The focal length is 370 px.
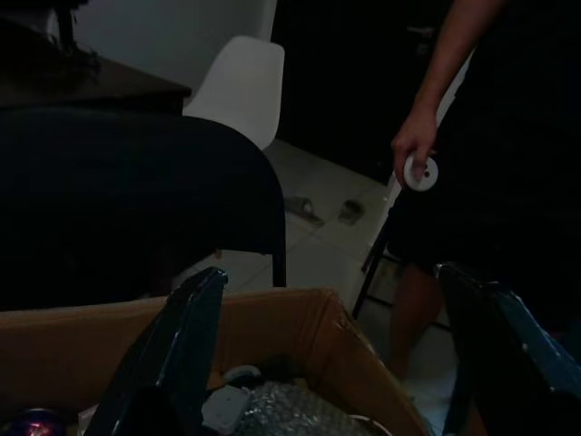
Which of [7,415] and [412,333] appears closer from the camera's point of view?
[7,415]

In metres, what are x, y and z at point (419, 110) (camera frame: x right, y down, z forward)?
(0.226, -0.195, 0.673)

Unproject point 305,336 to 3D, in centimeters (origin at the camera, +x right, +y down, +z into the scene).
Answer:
(1.1, 14.0, 43.5)

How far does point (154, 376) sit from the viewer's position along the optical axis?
2.65 inches

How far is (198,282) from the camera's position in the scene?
0.307ft

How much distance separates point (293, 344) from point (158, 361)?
1.260 ft

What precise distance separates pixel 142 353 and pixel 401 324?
956 mm

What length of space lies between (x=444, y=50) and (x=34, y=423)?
746 mm

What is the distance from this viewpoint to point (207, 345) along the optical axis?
89 millimetres

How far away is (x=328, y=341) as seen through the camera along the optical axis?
43.0cm

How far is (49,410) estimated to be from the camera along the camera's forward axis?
0.32 metres

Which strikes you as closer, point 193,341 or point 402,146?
point 193,341

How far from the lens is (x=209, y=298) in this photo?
93 millimetres

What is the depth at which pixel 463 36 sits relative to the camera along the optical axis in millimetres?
628

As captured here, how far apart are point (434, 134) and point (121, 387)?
2.278 ft

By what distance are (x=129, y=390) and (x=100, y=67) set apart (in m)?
1.00

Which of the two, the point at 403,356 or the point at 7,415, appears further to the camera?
the point at 403,356

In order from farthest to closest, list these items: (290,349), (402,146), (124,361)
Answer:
(402,146), (290,349), (124,361)

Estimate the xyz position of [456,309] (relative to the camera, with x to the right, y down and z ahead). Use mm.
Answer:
(42, 24, 97)

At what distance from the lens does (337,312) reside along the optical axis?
419 mm

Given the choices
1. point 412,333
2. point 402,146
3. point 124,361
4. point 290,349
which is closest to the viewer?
point 124,361

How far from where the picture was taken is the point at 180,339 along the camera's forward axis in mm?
74

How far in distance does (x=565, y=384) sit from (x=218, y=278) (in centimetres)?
8.0
